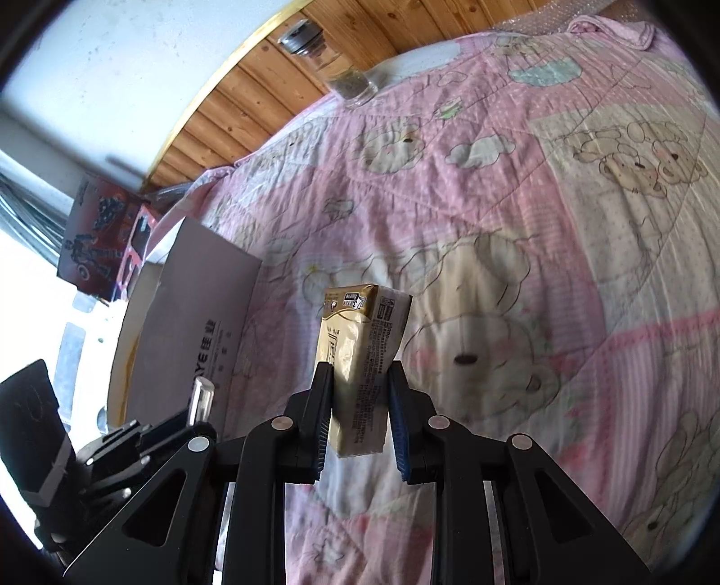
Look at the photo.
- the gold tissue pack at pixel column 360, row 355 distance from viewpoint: 0.106 m.
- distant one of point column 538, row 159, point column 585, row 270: Point column 538, row 159.
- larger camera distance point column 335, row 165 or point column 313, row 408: Point column 335, row 165.
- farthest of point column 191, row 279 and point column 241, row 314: Point column 241, row 314.
